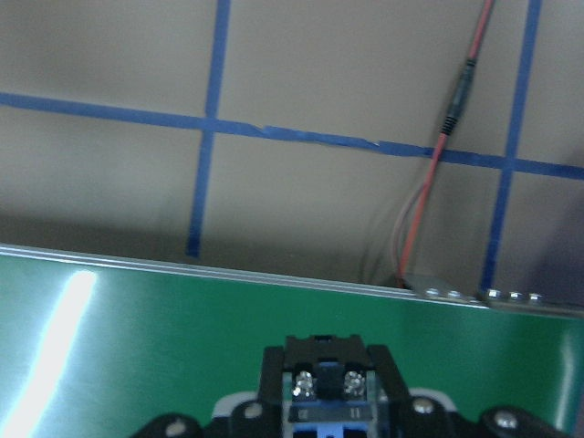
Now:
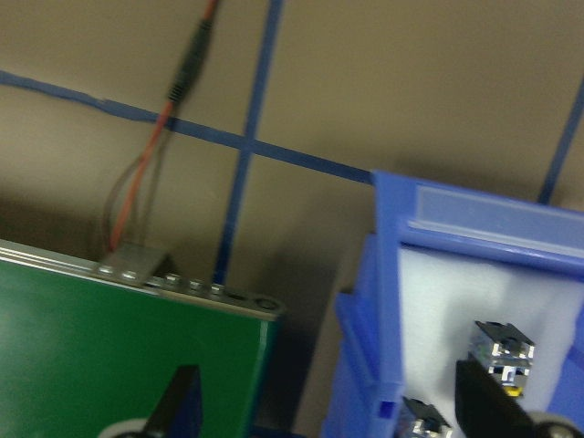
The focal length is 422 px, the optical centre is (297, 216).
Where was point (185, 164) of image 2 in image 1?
[449, 189]
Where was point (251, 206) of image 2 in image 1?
[513, 222]
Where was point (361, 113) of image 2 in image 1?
out of view
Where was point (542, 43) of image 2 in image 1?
out of view
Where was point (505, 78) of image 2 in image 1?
out of view
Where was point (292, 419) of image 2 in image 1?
out of view
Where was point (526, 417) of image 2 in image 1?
on the gripper
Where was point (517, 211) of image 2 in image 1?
out of view
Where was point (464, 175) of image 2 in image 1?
out of view
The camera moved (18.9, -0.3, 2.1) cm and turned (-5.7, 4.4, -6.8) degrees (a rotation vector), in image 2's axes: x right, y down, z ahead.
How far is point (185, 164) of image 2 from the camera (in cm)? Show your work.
Match in image 1: (449, 189)
Lens distortion: small
Corrected for the turn = (449, 189) rotated by (5.7, -4.4, 6.8) degrees = (419, 164)
Disparity in x = 419 - 185 = 234 px
Pixels from centre = 419 - 297 = 122 px
Depth = (focal length · move right - pixels from centre · move ahead) / disparity = (422 · 18.9 - 122 · 2.1) / 234 = (7975.8 - 256.2) / 234 = 7719.6 / 234 = 33.0 cm
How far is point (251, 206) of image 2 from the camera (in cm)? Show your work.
Match in image 1: (513, 222)
Lens distortion: small
Corrected for the turn = (513, 222) rotated by (5.7, -4.4, 6.8) degrees = (474, 203)
Disparity in x = 474 - 251 = 223 px
Pixels from centre = 474 - 297 = 177 px
Depth = (focal length · move right - pixels from centre · move ahead) / disparity = (422 · 18.9 - 177 · 2.1) / 223 = (7975.8 - 371.7) / 223 = 7604.1 / 223 = 34.1 cm
